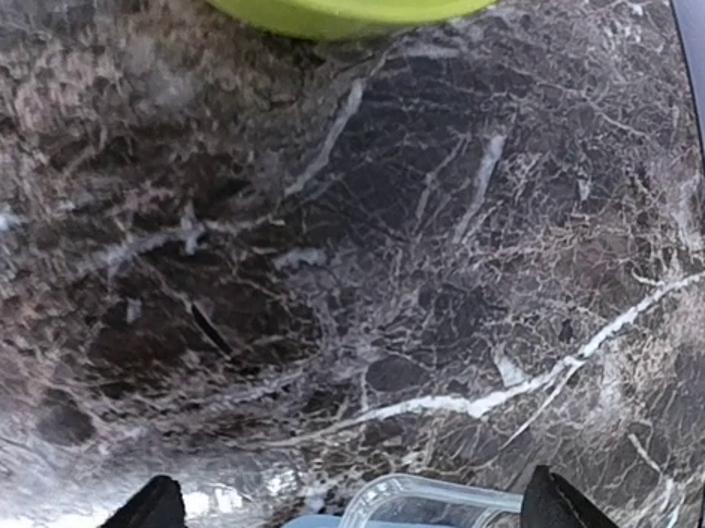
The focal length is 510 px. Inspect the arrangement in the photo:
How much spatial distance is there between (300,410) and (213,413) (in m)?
0.025

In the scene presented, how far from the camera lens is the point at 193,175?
132 mm

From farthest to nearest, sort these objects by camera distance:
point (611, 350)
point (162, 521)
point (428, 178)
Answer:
point (611, 350) > point (428, 178) > point (162, 521)

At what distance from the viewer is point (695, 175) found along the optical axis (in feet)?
0.713

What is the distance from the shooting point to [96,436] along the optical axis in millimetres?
124

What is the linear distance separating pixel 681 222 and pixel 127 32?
0.796 ft

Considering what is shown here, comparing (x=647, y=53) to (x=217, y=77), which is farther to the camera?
(x=647, y=53)

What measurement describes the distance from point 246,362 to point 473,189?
9.0cm

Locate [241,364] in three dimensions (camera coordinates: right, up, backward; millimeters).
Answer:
(-31, -28, -138)

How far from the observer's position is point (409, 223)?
156mm

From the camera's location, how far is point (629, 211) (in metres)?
0.196

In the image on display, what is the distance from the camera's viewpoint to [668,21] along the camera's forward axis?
8.34 inches

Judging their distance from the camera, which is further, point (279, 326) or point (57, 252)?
point (279, 326)

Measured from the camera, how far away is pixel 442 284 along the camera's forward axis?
0.161 m

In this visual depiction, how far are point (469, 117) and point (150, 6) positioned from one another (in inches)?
4.19

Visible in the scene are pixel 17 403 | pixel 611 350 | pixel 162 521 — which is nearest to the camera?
pixel 162 521

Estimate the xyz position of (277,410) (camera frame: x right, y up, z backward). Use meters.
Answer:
(-0.021, -0.042, -0.143)

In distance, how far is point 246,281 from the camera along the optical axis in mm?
138

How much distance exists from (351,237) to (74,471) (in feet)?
0.346

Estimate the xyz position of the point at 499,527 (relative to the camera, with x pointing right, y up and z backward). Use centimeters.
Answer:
(5.6, -10.1, -17.5)

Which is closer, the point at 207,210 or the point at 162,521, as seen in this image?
the point at 162,521

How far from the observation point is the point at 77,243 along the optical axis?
0.397 ft

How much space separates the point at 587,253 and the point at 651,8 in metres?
0.139
